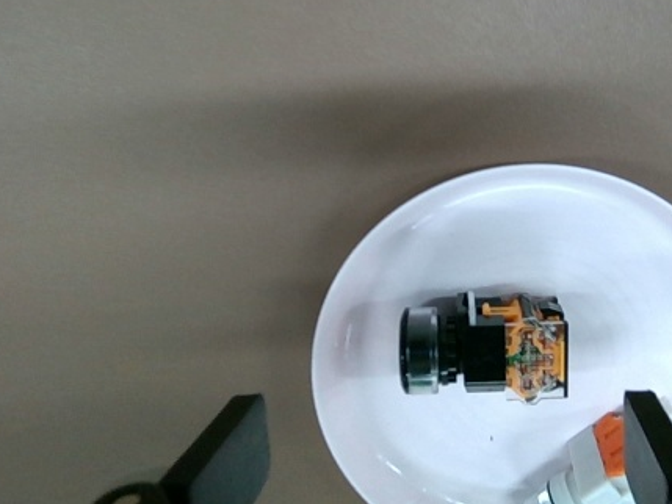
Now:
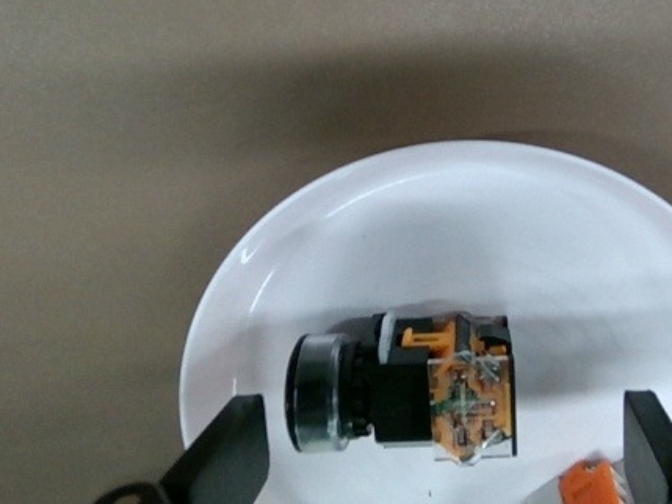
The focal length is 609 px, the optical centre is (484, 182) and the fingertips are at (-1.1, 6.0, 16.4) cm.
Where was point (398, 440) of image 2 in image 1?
[481, 383]
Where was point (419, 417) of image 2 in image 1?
[497, 365]
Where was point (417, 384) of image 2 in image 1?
[497, 340]
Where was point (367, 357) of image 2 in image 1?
[459, 322]
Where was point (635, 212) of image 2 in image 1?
[654, 217]
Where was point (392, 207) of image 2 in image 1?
[471, 213]
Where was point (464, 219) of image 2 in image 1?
[526, 222]
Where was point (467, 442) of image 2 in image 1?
[531, 386]
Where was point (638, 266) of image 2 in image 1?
[656, 261]
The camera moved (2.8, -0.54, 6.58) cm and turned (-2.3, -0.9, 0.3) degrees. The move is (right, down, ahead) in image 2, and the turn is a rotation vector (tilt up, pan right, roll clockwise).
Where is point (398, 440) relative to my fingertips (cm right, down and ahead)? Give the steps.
Same point in image 1: (481, 383)
Lens distortion: small
Corrected for the turn = (481, 383) rotated by (2.3, 0.9, -0.3) degrees = (492, 356)
Parallax in x = 492 − 398 = 94 px
Pixels from centre = 492 − 484 = 8 px
Depth = (focal length × move right − pixels from centre × move ahead) ÷ parallax = (609 × 2.8 − 8 × 6.58) ÷ 94 = (1705.2 − 52.64) ÷ 94 = 1652.56 ÷ 94 = 17.6 cm
Right of the camera = (x − centre x) × depth ÷ focal length = (398 − 484) × 17.6 ÷ 609 = -2.5 cm
Down from the camera = (y − centre y) × depth ÷ focal length = (440 − 182) × 17.6 ÷ 609 = 7.5 cm
From the fingertips = (right, down, depth) − fingertips = (-2.5, 7.5, 17.6) − (-1.1, 6.0, 16.4) = (-1.4, 1.5, 1.2) cm
If I closed now, would that point be between the fingertips? maybe
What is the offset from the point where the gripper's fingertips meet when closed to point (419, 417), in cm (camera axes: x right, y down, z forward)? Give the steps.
Same point in image 1: (497, 365)
Lens distortion: small
Corrected for the turn = (497, 365) rotated by (2.3, 0.9, -0.3) degrees = (507, 339)
Parallax in x = 507 − 419 = 88 px
Pixels from centre = 507 − 484 = 23 px
Depth = (focal length × move right − pixels from centre × move ahead) ÷ parallax = (609 × 2.8 − 23 × 6.58) ÷ 88 = (1705.2 − 151.34) ÷ 88 = 1553.86 ÷ 88 = 17.7 cm
Right of the camera = (x − centre x) × depth ÷ focal length = (419 − 484) × 17.7 ÷ 609 = -1.9 cm
Down from the camera = (y − centre y) × depth ÷ focal length = (417 − 182) × 17.7 ÷ 609 = 6.8 cm
From the fingertips = (right, down, depth) − fingertips = (-1.9, 6.8, 17.7) − (-1.1, 6.0, 16.4) = (-0.8, 0.8, 1.3) cm
If I closed now, would that point be between the fingertips? maybe
